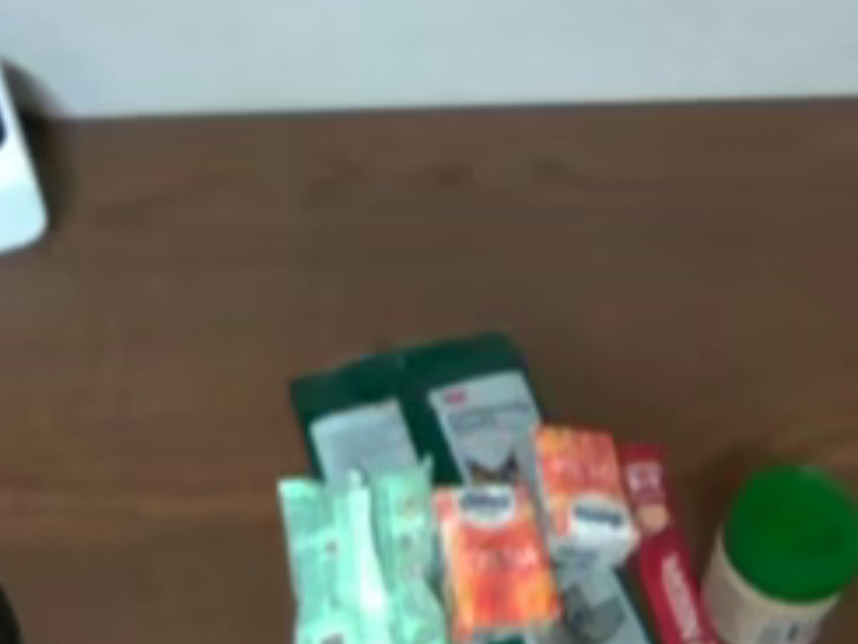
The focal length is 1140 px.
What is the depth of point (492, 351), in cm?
70.7
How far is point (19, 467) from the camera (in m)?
0.621
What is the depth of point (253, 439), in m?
0.650
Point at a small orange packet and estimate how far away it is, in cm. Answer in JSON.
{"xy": [502, 600], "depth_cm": 55.1}
